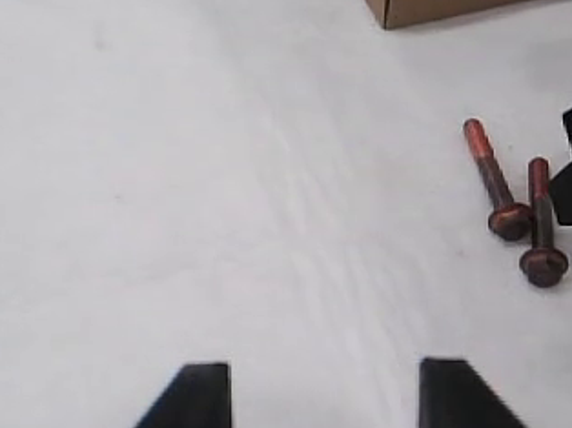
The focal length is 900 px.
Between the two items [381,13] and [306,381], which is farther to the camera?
[381,13]

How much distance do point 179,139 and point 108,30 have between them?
9.0 centimetres

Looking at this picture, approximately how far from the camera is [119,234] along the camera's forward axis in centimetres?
39.6

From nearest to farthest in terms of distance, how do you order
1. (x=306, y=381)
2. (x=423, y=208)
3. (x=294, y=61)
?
1. (x=306, y=381)
2. (x=423, y=208)
3. (x=294, y=61)

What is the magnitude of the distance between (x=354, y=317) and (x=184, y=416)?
0.278 metres

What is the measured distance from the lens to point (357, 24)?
49.3 cm

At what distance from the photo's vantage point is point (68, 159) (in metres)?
0.422

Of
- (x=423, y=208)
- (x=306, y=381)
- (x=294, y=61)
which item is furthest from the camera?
(x=294, y=61)

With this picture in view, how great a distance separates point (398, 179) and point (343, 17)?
12.1cm

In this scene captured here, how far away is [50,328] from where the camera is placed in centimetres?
36.5

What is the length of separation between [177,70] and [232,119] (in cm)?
4.5

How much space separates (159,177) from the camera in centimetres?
41.7

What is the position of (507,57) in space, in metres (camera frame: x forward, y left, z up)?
(0.482, -0.120, 0.085)

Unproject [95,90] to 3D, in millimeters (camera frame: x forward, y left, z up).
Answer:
(452, 95, 62)

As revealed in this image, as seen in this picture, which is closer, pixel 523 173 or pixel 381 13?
pixel 523 173

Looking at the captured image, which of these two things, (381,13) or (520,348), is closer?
(520,348)

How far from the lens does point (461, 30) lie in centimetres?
49.4

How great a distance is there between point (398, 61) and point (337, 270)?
0.142 meters

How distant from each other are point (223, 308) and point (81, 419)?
7.1cm

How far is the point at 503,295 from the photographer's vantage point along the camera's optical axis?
38.4 centimetres

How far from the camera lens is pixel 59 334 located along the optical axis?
364 millimetres

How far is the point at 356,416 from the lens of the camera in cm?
34.7

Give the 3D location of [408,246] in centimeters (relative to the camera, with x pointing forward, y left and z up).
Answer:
(39.9, -5.5, -1.5)
